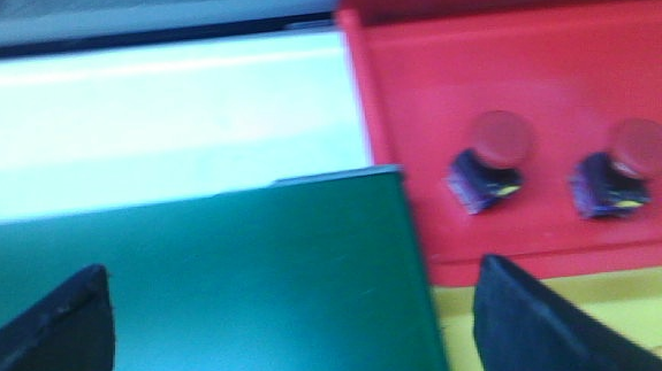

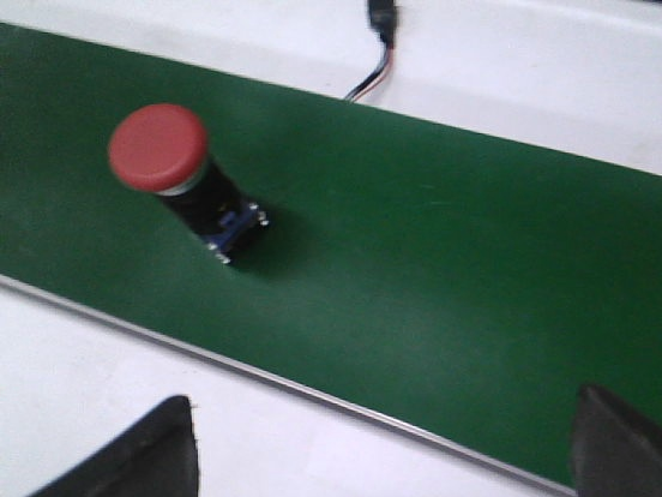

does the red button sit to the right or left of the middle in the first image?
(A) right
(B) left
A

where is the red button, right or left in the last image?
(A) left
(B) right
A

